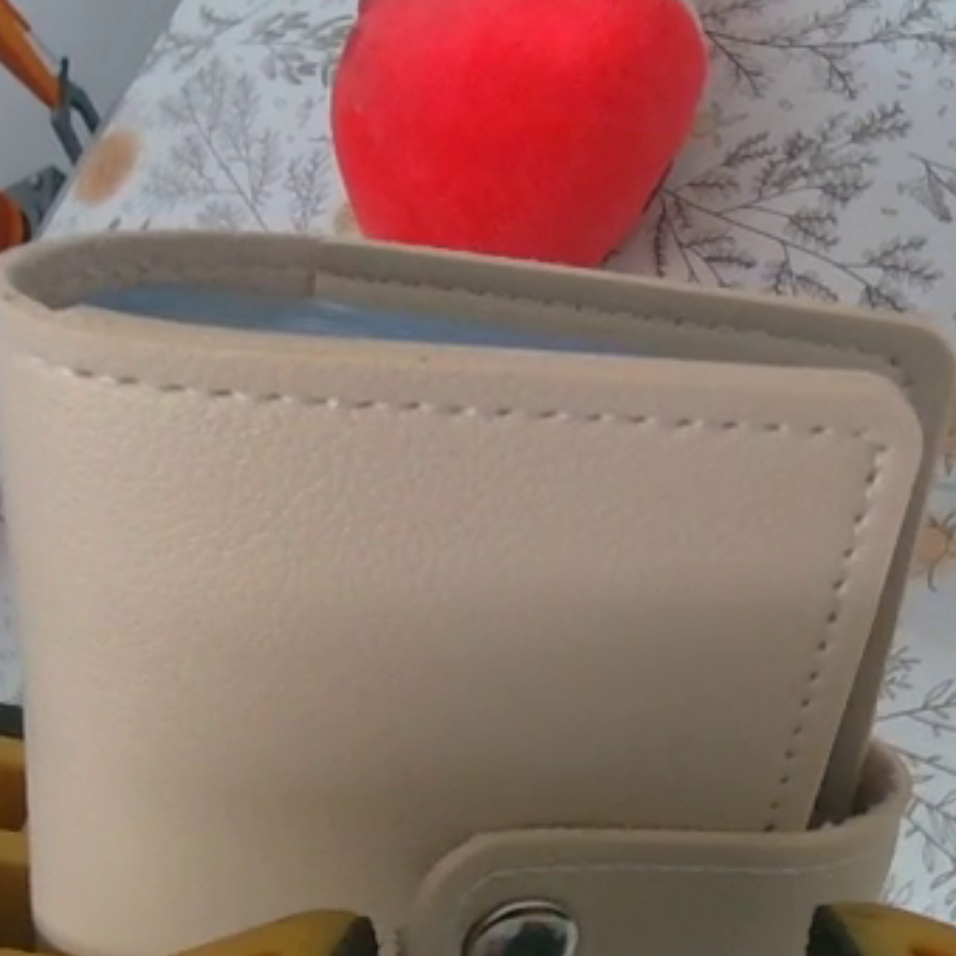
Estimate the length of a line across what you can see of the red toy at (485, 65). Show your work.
Physical size ≈ 10.1 cm
Endpoints: (342, 56), (705, 79)
Size in pixels = √((705 − 342)² + (79 − 56)²) = 364 px
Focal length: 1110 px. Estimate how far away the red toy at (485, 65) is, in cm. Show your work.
Depth = focal length × physical size ÷ size in pixels = 1110 × 10.1 ÷ 364 = 30.8 cm
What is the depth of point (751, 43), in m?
0.37
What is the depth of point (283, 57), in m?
0.49
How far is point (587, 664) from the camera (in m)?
0.08
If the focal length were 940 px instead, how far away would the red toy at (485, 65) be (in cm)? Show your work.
Depth = focal length × physical size ÷ size in pixels = 940 × 10.1 ÷ 364 = 26.1 cm
